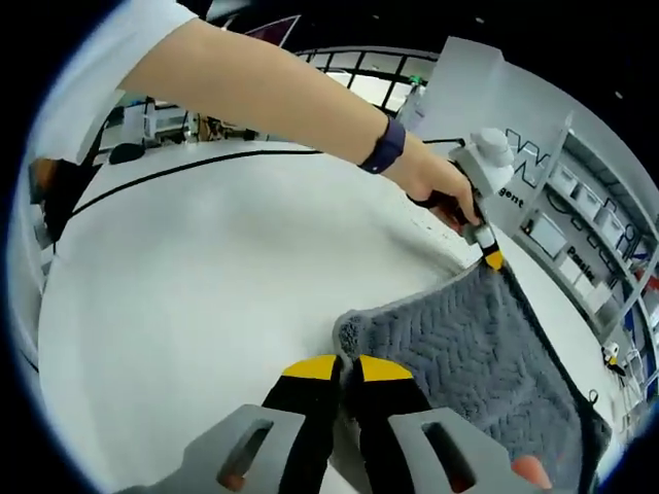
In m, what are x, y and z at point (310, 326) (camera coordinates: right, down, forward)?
(-0.025, 0.054, 0.161)

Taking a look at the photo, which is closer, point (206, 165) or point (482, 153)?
point (482, 153)

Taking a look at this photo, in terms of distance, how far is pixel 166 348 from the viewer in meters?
0.10

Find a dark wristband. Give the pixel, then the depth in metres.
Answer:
[383,145], 0.171 metres

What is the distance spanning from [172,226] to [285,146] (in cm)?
45.9

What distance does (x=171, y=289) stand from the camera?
13.4cm

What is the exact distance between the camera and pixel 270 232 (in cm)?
23.4

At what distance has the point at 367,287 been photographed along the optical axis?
0.709 ft

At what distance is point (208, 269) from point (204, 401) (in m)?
0.11

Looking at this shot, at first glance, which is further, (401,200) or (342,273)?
(401,200)

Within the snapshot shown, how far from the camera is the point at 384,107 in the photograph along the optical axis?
2.98 meters

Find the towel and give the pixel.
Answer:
[464, 361]

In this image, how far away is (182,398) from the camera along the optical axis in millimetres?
83

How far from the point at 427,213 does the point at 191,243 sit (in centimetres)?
46.9

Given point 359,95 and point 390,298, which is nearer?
point 390,298

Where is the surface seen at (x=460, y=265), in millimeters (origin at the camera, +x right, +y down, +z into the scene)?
(200, 13, 331)

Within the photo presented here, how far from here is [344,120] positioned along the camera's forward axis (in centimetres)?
15.1

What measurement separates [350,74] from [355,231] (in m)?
4.67

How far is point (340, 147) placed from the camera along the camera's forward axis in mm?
172
